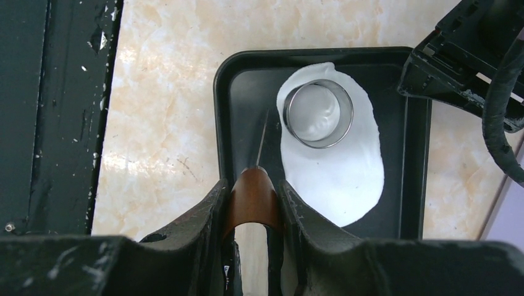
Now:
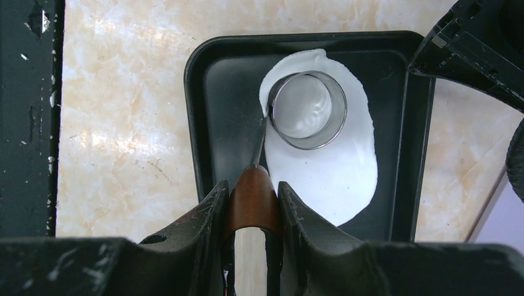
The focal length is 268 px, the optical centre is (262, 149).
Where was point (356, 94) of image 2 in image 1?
[362, 102]
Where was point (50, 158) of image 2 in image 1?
[95, 154]
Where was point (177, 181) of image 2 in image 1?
[201, 178]
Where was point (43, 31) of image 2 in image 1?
[101, 48]
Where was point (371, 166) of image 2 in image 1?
[377, 167]
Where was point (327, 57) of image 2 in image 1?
[336, 69]
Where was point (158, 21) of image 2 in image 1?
[193, 40]
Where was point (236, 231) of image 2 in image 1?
moved
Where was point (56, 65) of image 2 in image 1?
[108, 75]
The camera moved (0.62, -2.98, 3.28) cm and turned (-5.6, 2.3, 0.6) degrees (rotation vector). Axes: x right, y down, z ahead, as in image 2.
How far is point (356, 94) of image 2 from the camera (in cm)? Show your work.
In image 1: (362, 102)
Lens distortion: small
Without the rotation = (362, 102) rotated by (5.6, -2.3, -0.6) degrees = (351, 74)
Disparity in y = 74 - 94 = -20 px
Pixels from centre = 74 - 149 = -75 px
Depth = (focal length * move down - pixels from centre * move ahead) / disparity = (268 * (-2.98) - (-75) * 3.28) / (-20) = (-798.64 - (-246)) / (-20) = -552.64 / (-20) = 27.6 cm
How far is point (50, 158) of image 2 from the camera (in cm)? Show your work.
In image 1: (95, 154)
Lens distortion: small
Without the rotation = (95, 154) rotated by (5.6, -2.3, -0.6) degrees = (79, 129)
Disparity in x = 79 - 50 = 29 px
Pixels from centre = 79 - 262 = -183 px
Depth = (focal length * move right - pixels from centre * move ahead) / disparity = (268 * 0.62 - (-183) * 3.28) / 29 = (166.16 - (-600.24)) / 29 = 766.4 / 29 = 26.4 cm
